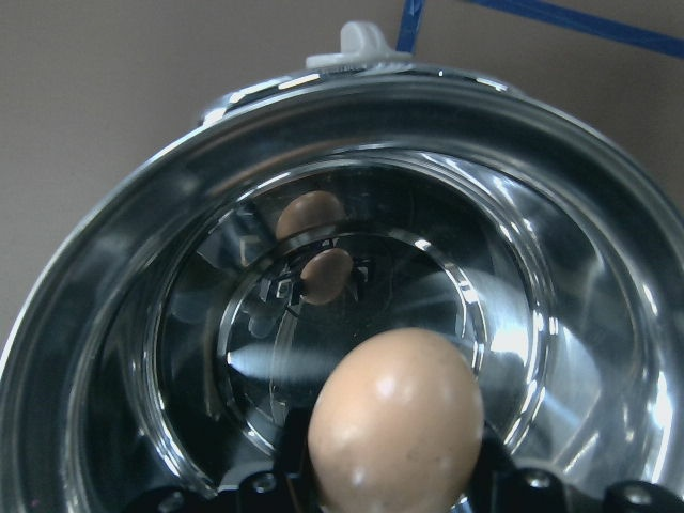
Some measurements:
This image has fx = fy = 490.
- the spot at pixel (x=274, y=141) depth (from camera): 5.8 in
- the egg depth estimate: 4.7 in
